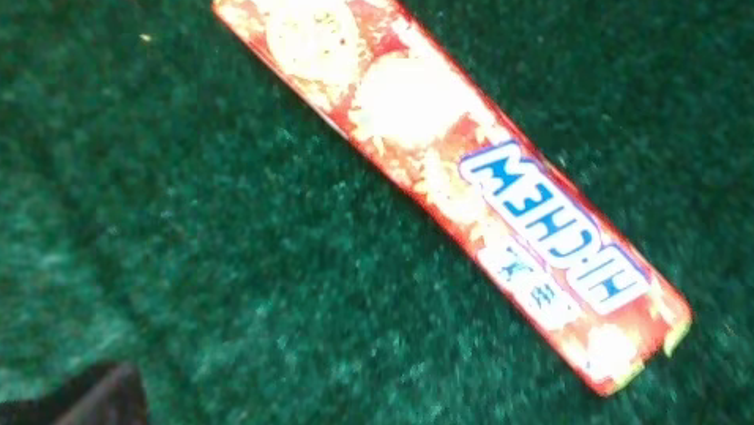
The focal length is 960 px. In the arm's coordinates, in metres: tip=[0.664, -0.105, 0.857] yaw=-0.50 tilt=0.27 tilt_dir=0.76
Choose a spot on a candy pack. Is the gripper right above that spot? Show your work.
Candy pack: at (455, 152)
Spot straight below the gripper: (464, 237)
Offset right in the picture ≈ -0.002 m
Offset up in the picture ≈ 0.018 m
Picture right, in the arm's axes = (cos(yaw), sin(yaw)) = (cos(-0.50), sin(-0.50)) = (0.878, -0.479)
Picture up, in the arm's axes = (-sin(yaw), cos(yaw)) = (0.479, 0.878)
Move = offset right · picture right + offset up · picture up = -0.002 · (0.878, -0.479) + 0.018 · (0.479, 0.878) = (0.007, 0.017) m
Goal = tip + move = (0.664, -0.105) + (0.007, 0.017) = (0.671, -0.088) m
Distance to move = √(0.007² + 0.017²) = 0.018 m
Lined up (within 0.02 m)? 0.018 < 0.02, so yes
